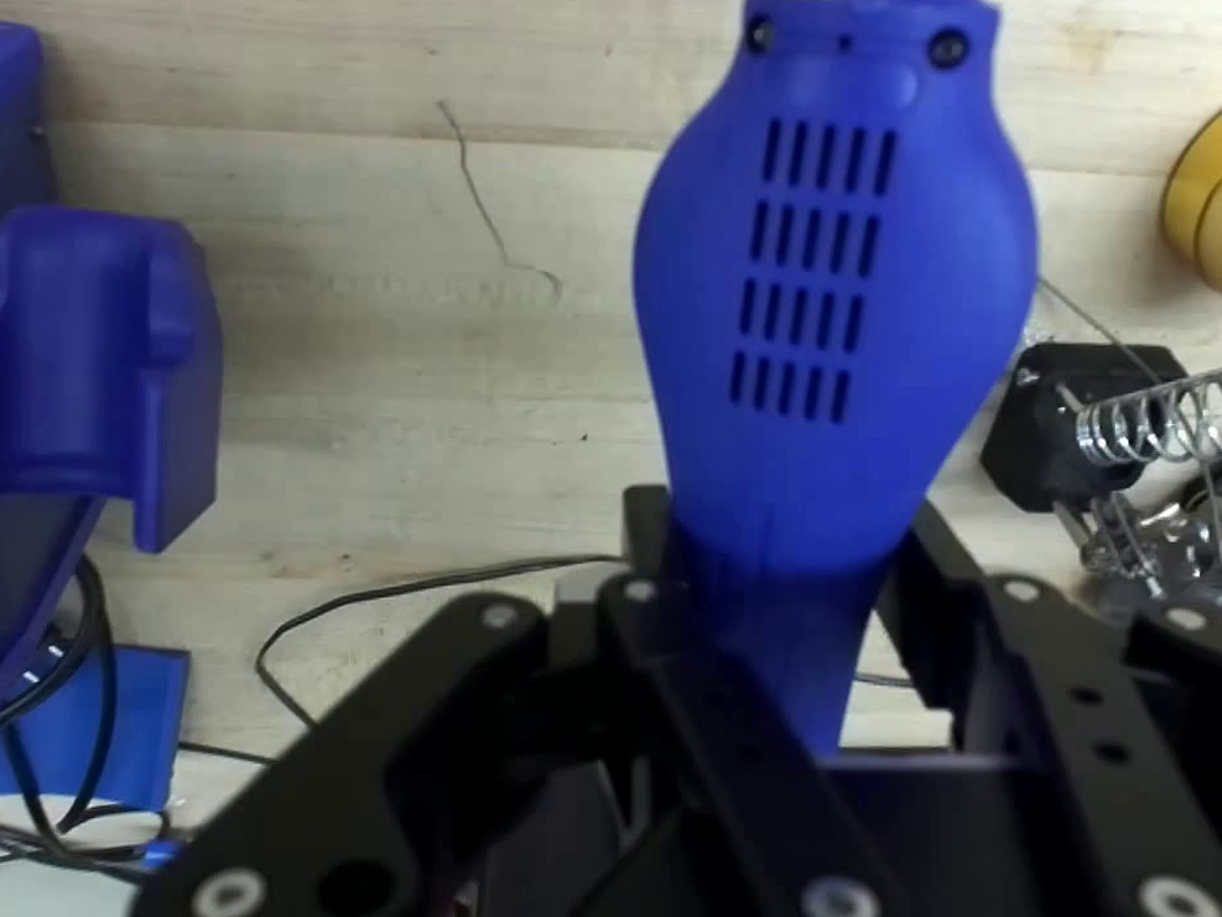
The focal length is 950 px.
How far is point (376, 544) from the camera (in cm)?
37.1
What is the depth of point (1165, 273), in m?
0.317
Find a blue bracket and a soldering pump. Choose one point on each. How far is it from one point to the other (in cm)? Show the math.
Blue bracket: at (59, 357), depth ≈ 19.8 cm
Soldering pump: at (837, 268), depth ≈ 12.3 cm
Offset across the image ≈ 14.3 cm
Depth offset = 19.8 - 12.3 = 7.5 cm
Distance = sqrt(offset across the image^2 + depth offset^2) = sqrt(14.3^2 + 7.5^2) = 16.1 cm
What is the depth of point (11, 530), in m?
0.256
